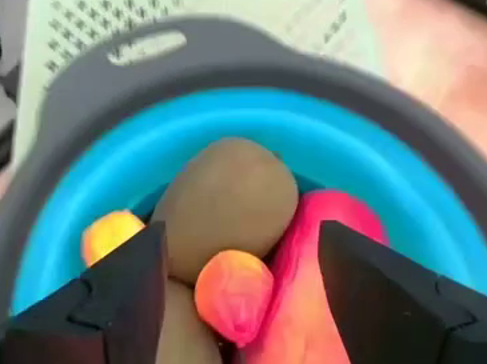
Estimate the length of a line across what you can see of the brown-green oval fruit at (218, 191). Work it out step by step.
Actual size ≈ 4.4 cm
Opposite edges: (203, 150), (240, 249)
Apparent size = sqrt((240 - 203)^2 + (249 - 150)^2) = 106 px
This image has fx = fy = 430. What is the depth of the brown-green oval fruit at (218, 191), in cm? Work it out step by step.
Depth = focal length * actual size / apparent size = 430 * 4.4 / 106 = 17.8 cm
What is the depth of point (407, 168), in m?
0.182
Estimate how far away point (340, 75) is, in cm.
17.7
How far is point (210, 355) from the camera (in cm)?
15.2
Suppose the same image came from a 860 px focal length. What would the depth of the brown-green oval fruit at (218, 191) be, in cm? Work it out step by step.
Depth = focal length * actual size / apparent size = 860 * 4.4 / 106 = 35.7 cm
